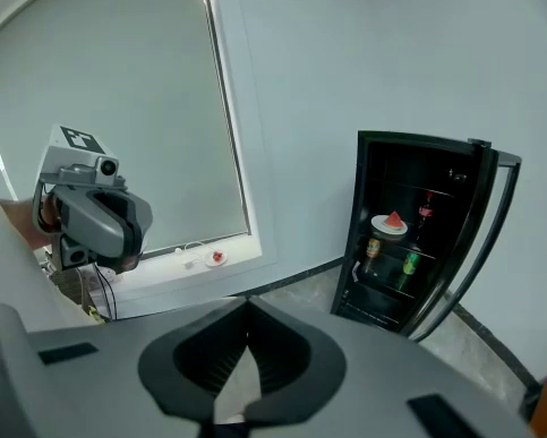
Range to pixel x=179, y=290?
A) 35 inches
B) 58 inches
A

Is pixel x=300, y=164 more than 20 inches from where the picture was taken?
A) Yes
B) No
A

Find the distance between pixel x=392, y=113 and the camera.
A) 79 inches
B) 36 inches
B

Length of the straight line joining pixel x=300, y=164 and pixel x=179, y=290?
A) 63 inches
B) 39 inches
B

Say the depth of the plate at x=384, y=229.
A) 39 inches
B) 60 inches
C) 25 inches
C

Need depth of pixel x=131, y=146 from the camera.
A) 39 inches
B) 16 inches
C) 61 inches
D) 25 inches
D

